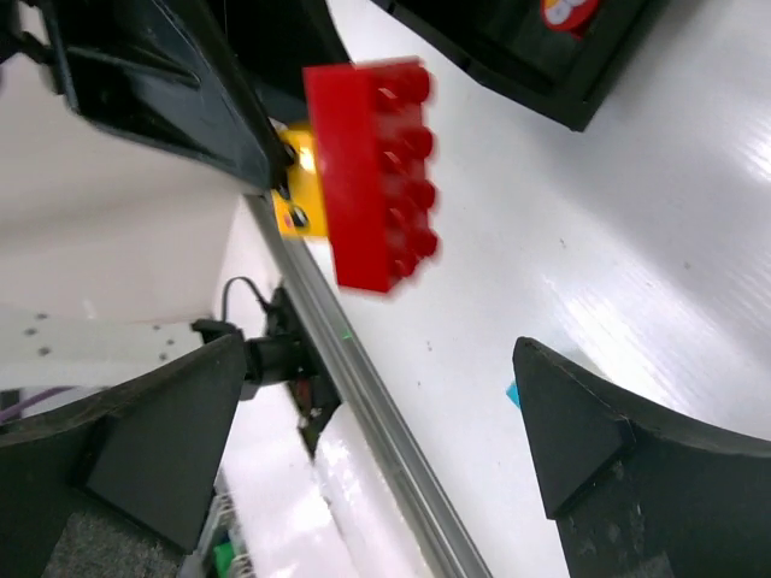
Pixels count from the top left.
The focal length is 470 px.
(1) If fog creeps into the image from the top edge, which of the red lego @ x=374, y=139 or the metal rail @ x=451, y=553 is swallowed first?
Solution: the red lego
(2) If you push the metal rail @ x=451, y=553 sideways from its right side, as seen from the camera, does it move away from the gripper or toward the gripper?
Solution: toward the gripper
